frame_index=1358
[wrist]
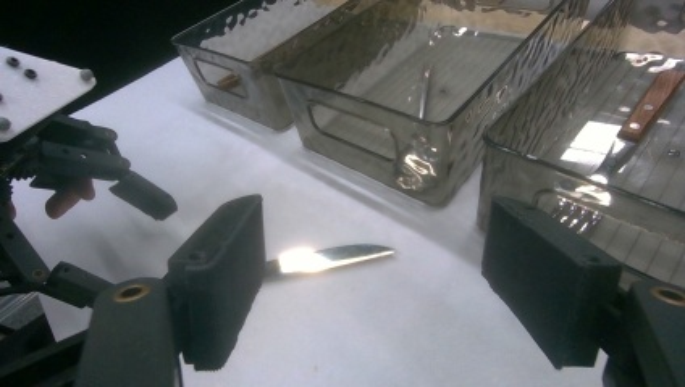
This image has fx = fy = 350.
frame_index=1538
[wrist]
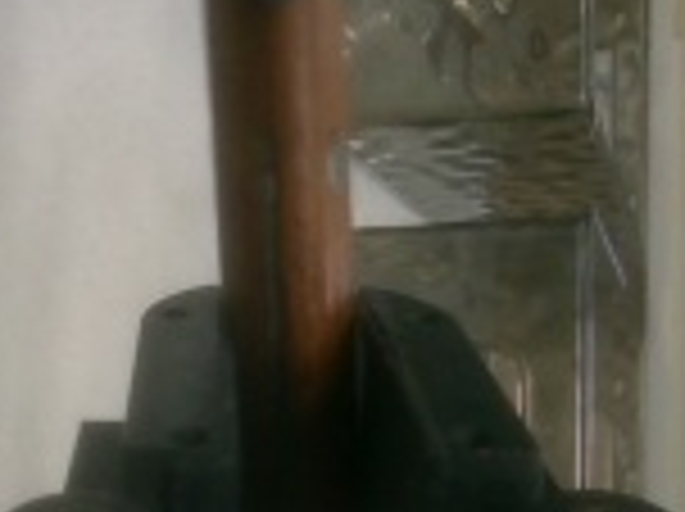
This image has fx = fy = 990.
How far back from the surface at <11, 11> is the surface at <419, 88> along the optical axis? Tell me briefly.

Something like 12.3 cm.

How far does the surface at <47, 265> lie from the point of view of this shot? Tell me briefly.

16.5 cm, roughly.

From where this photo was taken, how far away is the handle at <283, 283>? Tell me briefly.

Its depth is about 8.5 cm.

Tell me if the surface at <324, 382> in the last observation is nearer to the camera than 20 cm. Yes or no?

yes

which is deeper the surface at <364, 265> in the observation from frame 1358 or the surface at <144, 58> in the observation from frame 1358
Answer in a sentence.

The surface at <144, 58> in the observation from frame 1358 lies farther out.

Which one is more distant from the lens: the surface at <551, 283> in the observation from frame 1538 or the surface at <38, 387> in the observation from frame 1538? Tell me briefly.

Probably the surface at <551, 283> in the observation from frame 1538.

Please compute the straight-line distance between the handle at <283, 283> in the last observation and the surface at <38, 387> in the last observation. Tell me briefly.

approx 9.2 cm

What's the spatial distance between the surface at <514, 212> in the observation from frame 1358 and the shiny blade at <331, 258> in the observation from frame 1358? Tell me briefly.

It comes to 16.6 cm.

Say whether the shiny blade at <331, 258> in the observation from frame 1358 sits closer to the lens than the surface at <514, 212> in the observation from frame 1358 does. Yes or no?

no

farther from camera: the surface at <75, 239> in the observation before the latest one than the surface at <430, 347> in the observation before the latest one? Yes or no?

yes

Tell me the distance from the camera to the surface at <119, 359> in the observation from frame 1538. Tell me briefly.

Around 18.7 cm.

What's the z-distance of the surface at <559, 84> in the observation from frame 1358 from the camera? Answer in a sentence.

The camera is 23.4 cm from the surface at <559, 84> in the observation from frame 1358.

